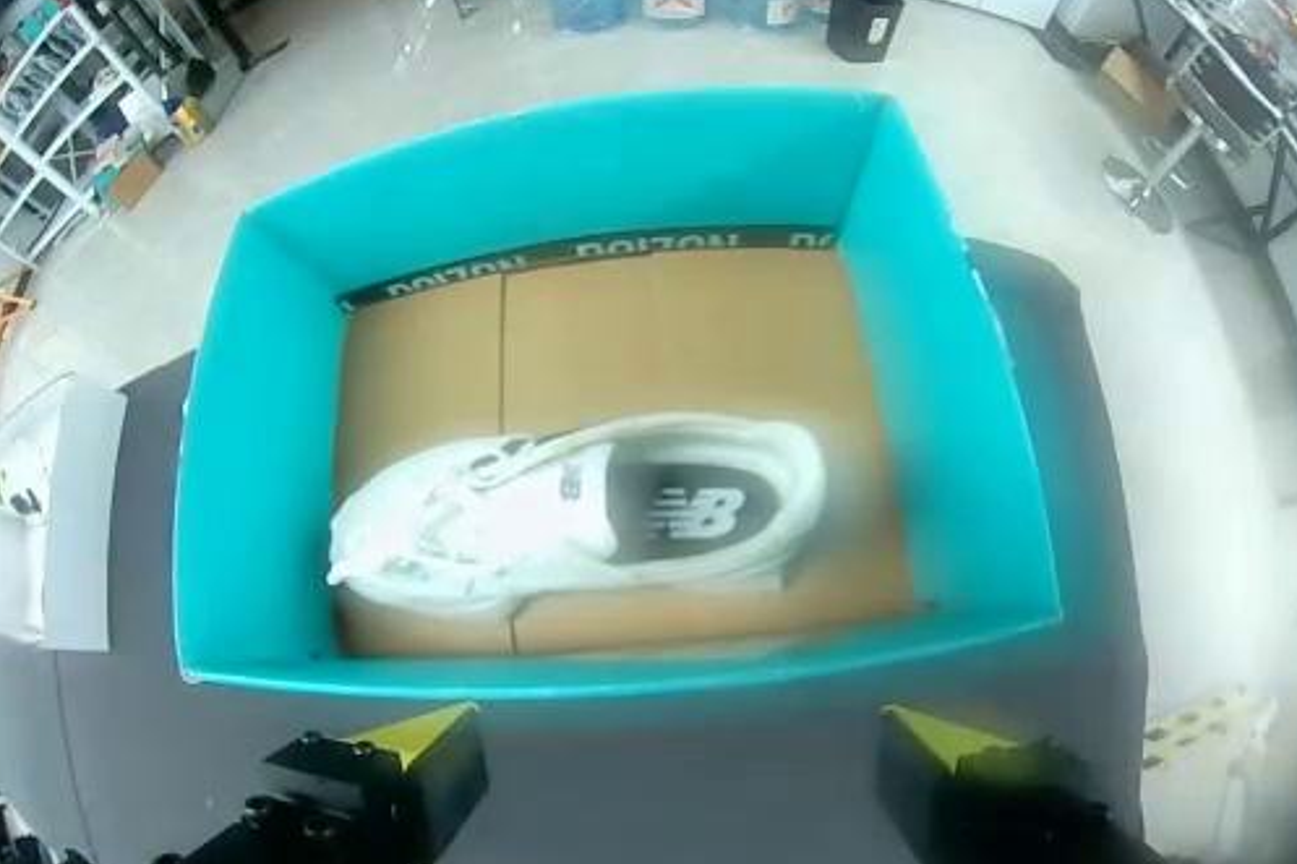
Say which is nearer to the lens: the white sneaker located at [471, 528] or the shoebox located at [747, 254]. That's the white sneaker.
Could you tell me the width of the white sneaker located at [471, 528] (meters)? It's about 0.073 m across.
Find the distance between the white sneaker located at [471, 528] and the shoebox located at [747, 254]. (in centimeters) Around 27.0 cm, point to point.
